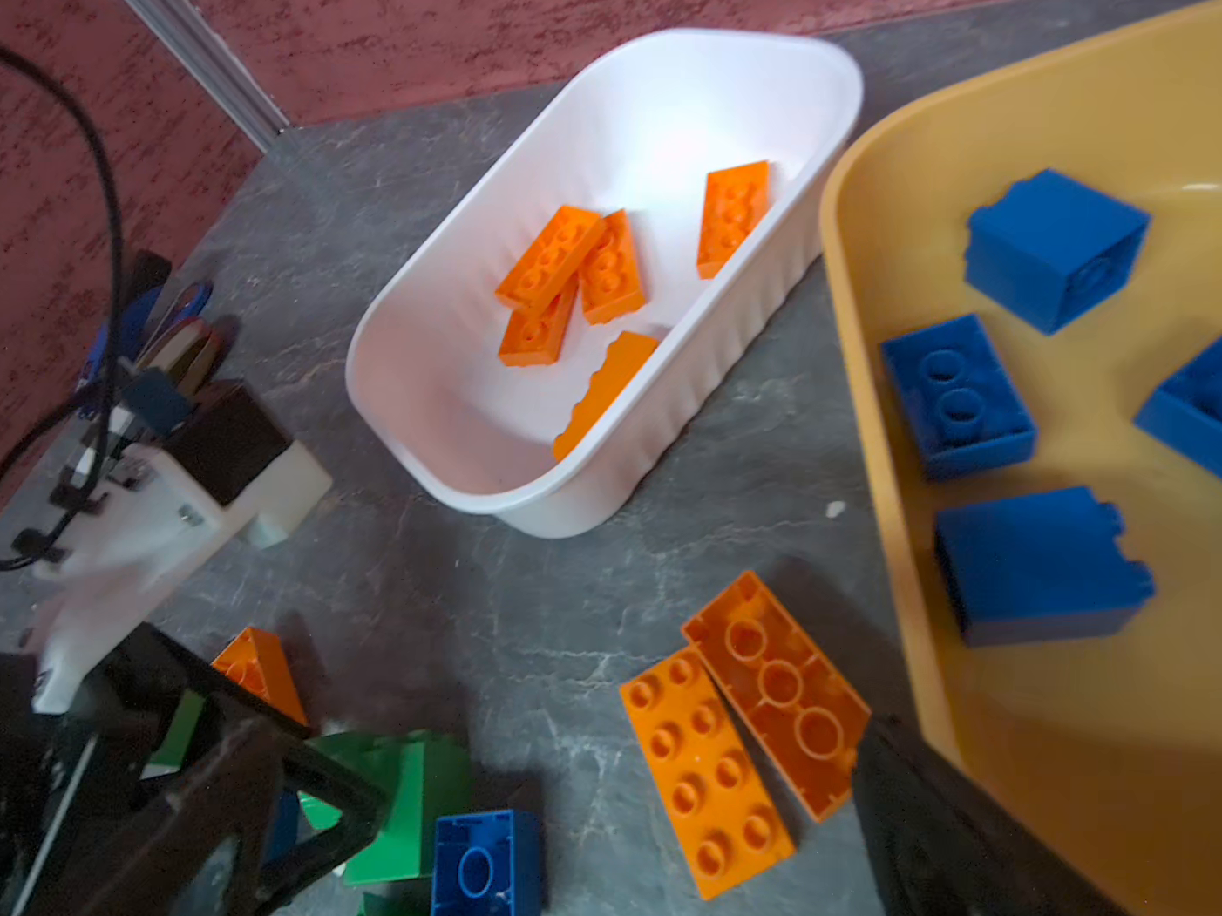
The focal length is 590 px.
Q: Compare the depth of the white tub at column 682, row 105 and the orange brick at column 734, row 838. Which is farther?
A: The white tub is the more distant one.
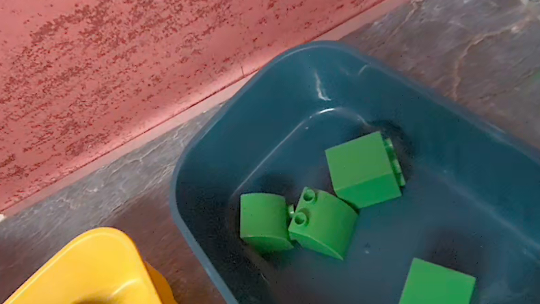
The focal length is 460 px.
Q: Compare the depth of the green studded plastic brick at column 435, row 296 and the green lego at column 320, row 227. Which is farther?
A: The green lego is the more distant one.
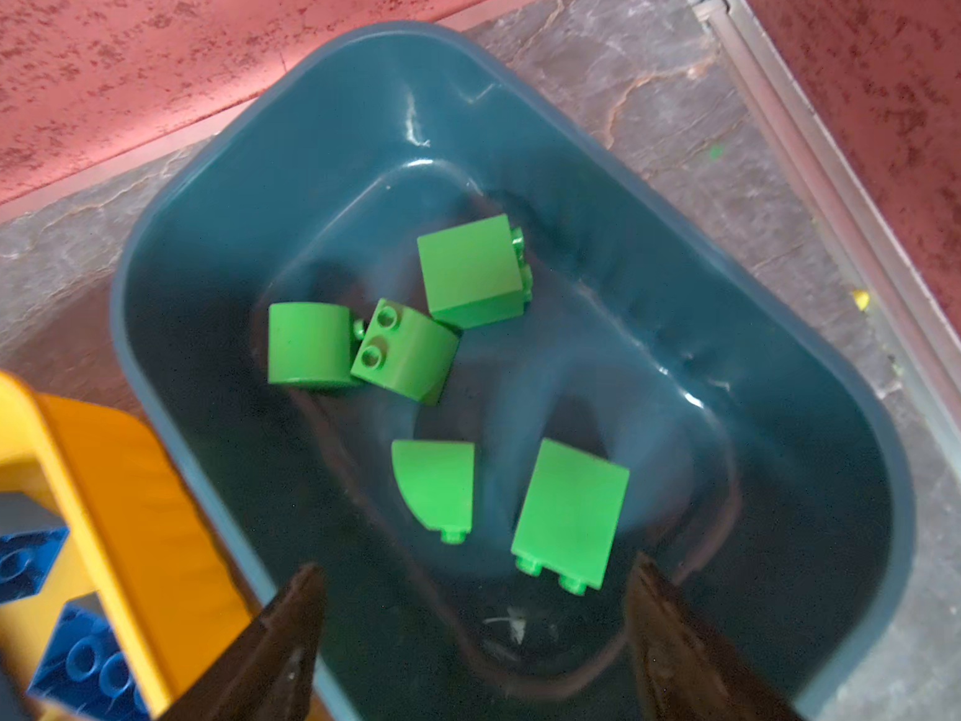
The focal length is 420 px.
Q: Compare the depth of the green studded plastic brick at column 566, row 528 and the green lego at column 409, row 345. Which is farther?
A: The green lego is the more distant one.
